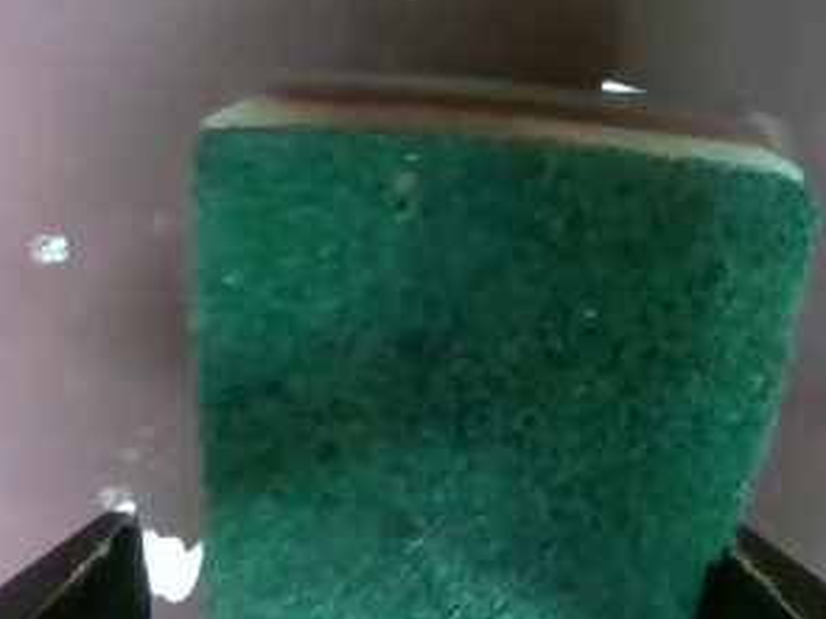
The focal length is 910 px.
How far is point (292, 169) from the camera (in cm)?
7.6
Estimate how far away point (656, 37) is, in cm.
10.1
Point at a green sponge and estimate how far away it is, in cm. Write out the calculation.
Location: (499, 275)
Edge pixels: (203, 415), (774, 415)
Size in the image = 774 - 203 = 571 px
Real size ≈ 5.1 cm
Depth = focal length * real size / size in the image = 910 * 5.1 / 571 = 8.1 cm
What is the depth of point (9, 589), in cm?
7.4
